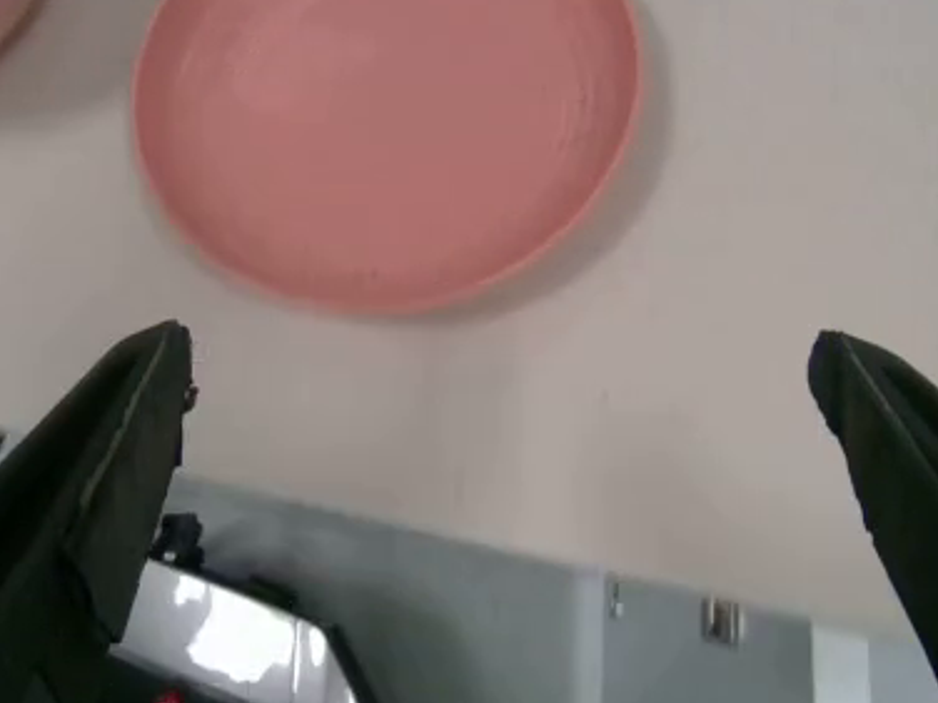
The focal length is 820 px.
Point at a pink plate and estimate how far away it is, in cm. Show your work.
Pixel: (385, 83)
Edges: (135, 118), (632, 118)
Span in the image = 632 - 135 = 497 px
Physical span ≈ 18.0 cm
Depth = focal length * physical span / span in the image = 820 * 18.0 / 497 = 29.7 cm
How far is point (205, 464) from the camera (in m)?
0.269
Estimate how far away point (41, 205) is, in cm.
30.5
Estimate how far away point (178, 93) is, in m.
0.316
